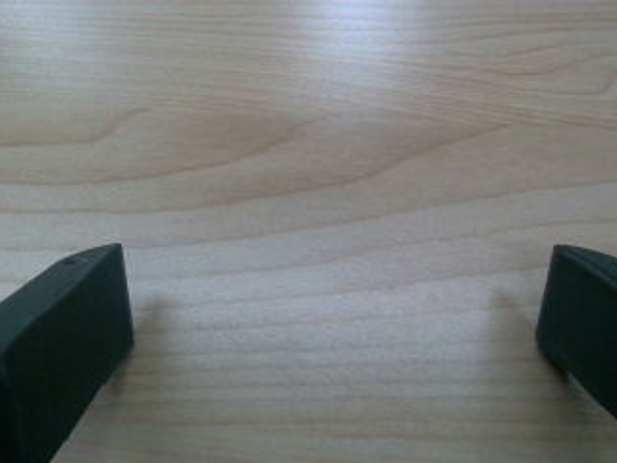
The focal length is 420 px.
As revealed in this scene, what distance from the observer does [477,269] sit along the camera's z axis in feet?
0.337

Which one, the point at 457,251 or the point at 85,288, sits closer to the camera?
the point at 85,288

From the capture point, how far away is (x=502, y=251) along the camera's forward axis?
0.345 feet

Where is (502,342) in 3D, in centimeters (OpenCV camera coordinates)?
(4.3, 2.5, 9.5)

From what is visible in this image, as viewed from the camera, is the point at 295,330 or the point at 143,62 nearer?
the point at 295,330

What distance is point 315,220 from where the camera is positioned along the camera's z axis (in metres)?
0.108

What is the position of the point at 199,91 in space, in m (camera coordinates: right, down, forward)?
(-0.034, -0.043, 0.128)

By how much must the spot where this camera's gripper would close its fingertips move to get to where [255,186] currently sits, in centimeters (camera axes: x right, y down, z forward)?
(-2.0, -1.9, 0.0)

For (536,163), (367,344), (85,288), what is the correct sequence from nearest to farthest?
(85,288) < (367,344) < (536,163)

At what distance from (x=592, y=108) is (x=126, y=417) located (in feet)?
0.494

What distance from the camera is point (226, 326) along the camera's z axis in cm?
9.5

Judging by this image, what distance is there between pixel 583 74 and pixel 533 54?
0.64 inches

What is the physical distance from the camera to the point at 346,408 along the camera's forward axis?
0.088 metres

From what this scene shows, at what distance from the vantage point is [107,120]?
0.401 feet

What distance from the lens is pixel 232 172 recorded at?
0.114 meters

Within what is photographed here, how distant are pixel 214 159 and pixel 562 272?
0.087 metres

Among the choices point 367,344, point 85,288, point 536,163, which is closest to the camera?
point 85,288

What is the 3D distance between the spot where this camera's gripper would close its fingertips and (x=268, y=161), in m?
0.031

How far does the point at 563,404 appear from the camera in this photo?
89mm

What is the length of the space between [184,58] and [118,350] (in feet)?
0.311

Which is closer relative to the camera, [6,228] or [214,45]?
[6,228]

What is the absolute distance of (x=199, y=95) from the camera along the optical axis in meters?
0.127

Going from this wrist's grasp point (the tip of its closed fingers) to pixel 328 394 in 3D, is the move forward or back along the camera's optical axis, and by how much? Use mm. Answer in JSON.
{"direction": "back", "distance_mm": 23}

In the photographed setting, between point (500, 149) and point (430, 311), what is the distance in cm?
5.4

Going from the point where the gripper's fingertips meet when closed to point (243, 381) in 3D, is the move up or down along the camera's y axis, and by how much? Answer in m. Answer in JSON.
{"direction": "down", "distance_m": 0.026}

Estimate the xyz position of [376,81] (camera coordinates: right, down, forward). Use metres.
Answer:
(0.021, -0.047, 0.131)

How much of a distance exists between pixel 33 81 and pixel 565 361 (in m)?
0.163
